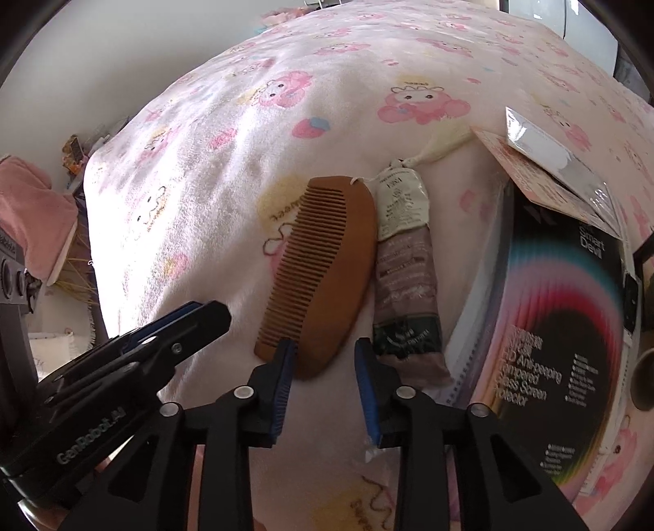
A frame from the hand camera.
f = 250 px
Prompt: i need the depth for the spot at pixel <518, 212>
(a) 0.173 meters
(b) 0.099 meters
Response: (b)

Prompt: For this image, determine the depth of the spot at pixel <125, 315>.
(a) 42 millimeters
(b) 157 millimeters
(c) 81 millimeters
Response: (b)

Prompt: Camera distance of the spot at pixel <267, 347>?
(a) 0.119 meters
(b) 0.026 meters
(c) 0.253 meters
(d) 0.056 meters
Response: (a)

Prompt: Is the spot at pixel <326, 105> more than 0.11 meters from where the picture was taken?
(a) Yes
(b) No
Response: (a)

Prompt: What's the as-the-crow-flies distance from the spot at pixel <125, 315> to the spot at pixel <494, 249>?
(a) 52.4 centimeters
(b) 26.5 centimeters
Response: (b)

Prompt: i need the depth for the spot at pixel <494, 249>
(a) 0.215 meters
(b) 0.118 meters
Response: (b)

